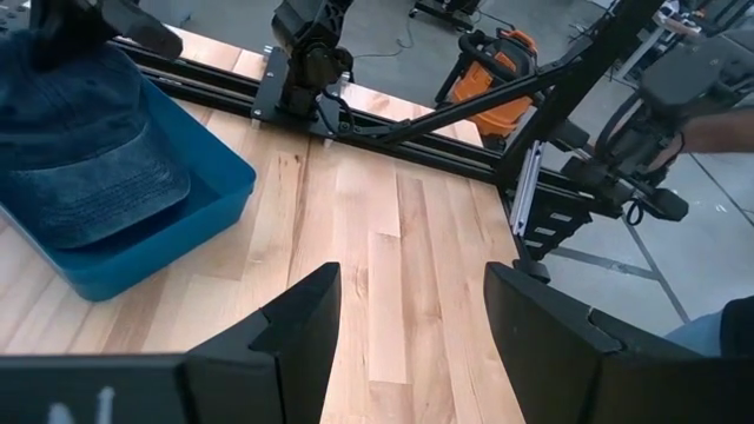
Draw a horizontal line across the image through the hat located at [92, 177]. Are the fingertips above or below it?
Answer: In the image, the fingertips are below the hat located at [92, 177].
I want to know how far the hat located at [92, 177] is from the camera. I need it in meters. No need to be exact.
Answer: Measured from the camera, the hat located at [92, 177] is 0.34 m away.
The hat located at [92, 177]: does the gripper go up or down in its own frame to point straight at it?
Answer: In the gripper frame, pointing straight at the hat located at [92, 177] requires the gripper to move down.
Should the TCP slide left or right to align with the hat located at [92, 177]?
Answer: With respect to the fingers, the hat located at [92, 177] is located on the left.
